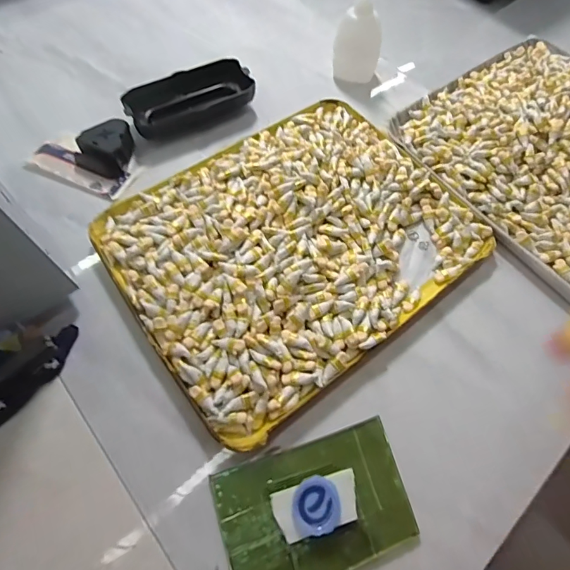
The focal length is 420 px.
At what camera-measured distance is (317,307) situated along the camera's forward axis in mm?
282

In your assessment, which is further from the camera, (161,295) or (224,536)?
(161,295)

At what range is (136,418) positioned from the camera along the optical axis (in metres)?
0.271

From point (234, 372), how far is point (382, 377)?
0.096 m

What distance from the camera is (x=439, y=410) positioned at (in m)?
0.271

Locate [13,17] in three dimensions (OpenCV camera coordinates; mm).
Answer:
(-286, -284, 435)

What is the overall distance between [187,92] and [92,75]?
112 millimetres

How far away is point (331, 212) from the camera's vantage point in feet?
1.025

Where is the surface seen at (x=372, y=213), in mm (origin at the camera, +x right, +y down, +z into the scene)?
(68, -56, 315)

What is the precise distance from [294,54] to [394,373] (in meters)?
0.341

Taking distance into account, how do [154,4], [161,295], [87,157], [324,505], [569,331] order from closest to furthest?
[569,331] → [324,505] → [161,295] → [87,157] → [154,4]

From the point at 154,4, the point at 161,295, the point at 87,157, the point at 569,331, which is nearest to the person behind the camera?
the point at 569,331

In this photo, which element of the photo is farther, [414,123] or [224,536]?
[414,123]

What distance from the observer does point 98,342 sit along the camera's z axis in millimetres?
291

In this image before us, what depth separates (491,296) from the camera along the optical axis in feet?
0.995

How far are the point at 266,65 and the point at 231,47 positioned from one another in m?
0.044

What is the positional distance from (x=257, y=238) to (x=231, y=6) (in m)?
0.327

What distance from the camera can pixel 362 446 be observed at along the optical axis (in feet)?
0.850

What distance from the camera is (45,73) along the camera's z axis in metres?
0.403

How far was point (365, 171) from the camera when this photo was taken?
0.324 m

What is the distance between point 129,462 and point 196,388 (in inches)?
2.20

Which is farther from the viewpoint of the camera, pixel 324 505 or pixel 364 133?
pixel 364 133

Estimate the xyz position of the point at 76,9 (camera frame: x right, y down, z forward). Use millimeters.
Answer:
(-227, -302, 444)
